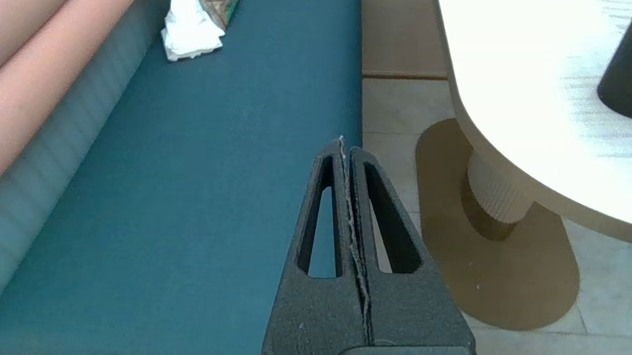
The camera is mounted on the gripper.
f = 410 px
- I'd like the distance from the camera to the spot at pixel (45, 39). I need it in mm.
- ~618 millimetres.
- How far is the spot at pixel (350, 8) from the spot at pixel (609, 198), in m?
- ~0.938 metres.
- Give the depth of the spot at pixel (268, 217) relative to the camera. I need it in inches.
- ~26.5 inches.
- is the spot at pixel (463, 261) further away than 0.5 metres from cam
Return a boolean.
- True
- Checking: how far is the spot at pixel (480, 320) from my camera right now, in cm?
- ~102.2 centimetres.
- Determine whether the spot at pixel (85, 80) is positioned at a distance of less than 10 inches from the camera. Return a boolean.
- False
